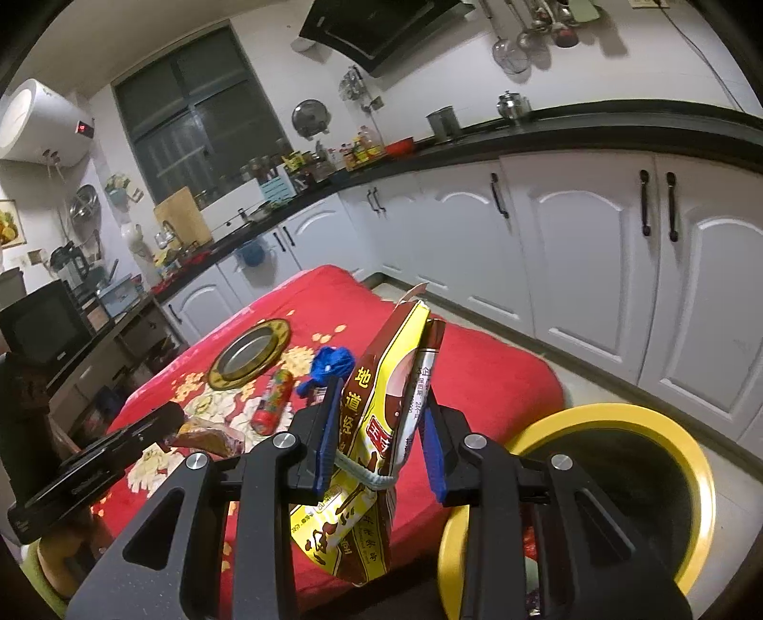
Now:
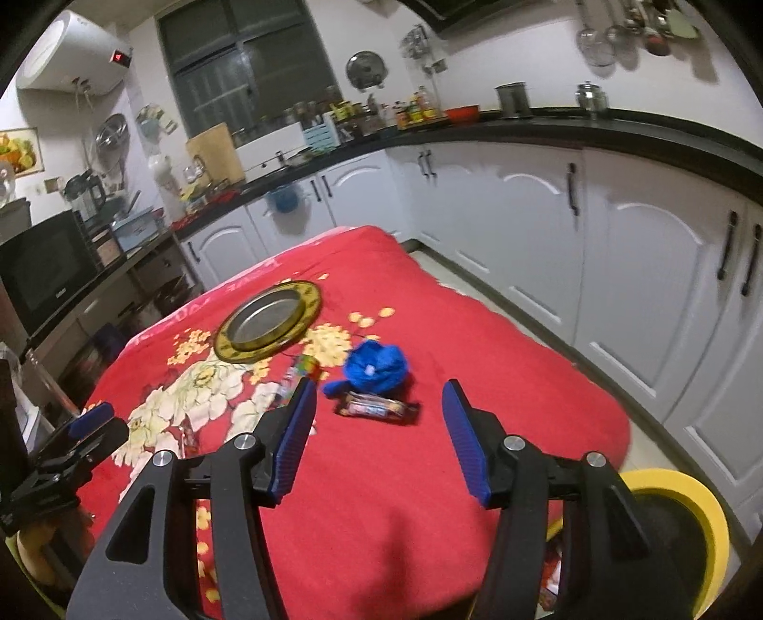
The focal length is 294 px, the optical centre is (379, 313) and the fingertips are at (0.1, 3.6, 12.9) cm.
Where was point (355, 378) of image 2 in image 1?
[317, 376]
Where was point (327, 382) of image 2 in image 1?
[299, 386]
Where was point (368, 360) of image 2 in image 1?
[325, 362]
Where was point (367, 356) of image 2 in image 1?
[325, 359]
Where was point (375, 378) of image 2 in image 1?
[330, 372]
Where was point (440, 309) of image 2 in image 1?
[382, 317]
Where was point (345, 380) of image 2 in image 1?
[311, 379]
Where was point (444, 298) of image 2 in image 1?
[386, 309]
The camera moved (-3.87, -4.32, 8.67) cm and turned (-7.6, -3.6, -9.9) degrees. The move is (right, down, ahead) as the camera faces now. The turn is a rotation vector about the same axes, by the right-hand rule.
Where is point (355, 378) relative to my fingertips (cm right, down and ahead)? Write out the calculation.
Match in image 1: (317, 376)
Lens distortion: small
Without the rotation = (317, 376) rotated by (7.6, 3.6, 9.9) degrees = (331, 326)
Parallax in y = 326 - 378 = -52 px
Pixels from centre = 326 - 313 = 13 px
Depth = (focal length · move down - pixels from centre · move ahead) / parallax = (294 · (-4.32) - 13 · 8.67) / (-52) = (-1270.08 - 112.71) / (-52) = -1382.79 / (-52) = 26.6 cm
Right of the camera = (x - centre x) · depth / focal length = (355 - 379) · 26.6 / 294 = -2.2 cm
Down from the camera = (y - centre y) · depth / focal length = (378 - 313) · 26.6 / 294 = 5.9 cm
From the fingertips = (right, down, depth) - fingertips = (-2.2, 5.9, 26.6) - (0.1, 3.6, 12.9) = (-2.3, 2.3, 13.7) cm
Is that point where the fingertips would close? no
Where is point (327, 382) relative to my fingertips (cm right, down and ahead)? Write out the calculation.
Match in image 1: (299, 386)
Lens distortion: small
Without the rotation = (299, 386) rotated by (7.6, 3.6, 9.9) degrees = (312, 332)
Parallax in y = 332 - 382 = -50 px
Pixels from centre = 332 - 313 = 19 px
Depth = (focal length · move down - pixels from centre · move ahead) / parallax = (294 · (-4.32) - 19 · 8.67) / (-50) = (-1270.08 - 164.73) / (-50) = -1434.81 / (-50) = 28.7 cm
Right of the camera ≈ -5.2 cm
Down from the camera ≈ 7.0 cm
From the fingertips = (right, down, depth) - fingertips = (-5.2, 7.0, 28.7) - (0.1, 3.6, 12.9) = (-5.3, 3.4, 15.8) cm
Is that point where the fingertips would close? no
